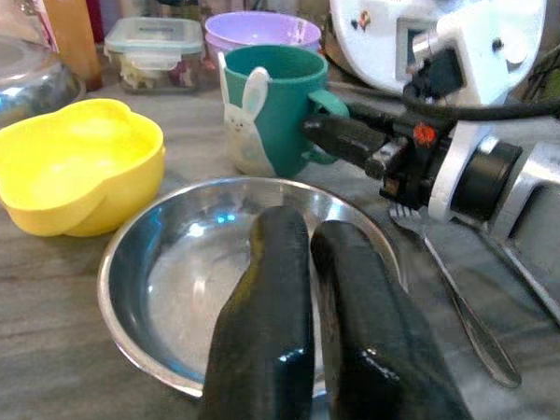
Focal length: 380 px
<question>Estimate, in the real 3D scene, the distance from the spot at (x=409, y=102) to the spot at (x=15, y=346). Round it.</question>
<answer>23 cm.</answer>
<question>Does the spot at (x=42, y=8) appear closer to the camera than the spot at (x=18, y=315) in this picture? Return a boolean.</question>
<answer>False</answer>
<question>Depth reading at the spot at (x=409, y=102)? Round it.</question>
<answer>18 cm.</answer>
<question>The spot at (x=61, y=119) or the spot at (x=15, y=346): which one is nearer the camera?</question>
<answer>The spot at (x=15, y=346).</answer>
